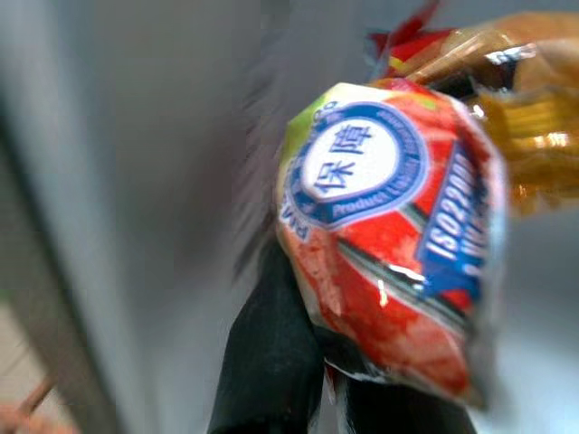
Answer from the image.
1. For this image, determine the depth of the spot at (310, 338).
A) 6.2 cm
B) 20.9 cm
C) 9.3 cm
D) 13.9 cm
A) 6.2 cm
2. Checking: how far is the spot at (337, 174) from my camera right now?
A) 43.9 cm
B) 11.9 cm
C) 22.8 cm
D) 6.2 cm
D) 6.2 cm
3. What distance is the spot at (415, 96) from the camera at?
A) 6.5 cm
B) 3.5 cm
A) 6.5 cm
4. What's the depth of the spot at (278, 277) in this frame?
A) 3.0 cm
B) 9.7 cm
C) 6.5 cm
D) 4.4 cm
C) 6.5 cm
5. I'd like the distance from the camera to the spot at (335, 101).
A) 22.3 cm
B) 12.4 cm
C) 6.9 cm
C) 6.9 cm
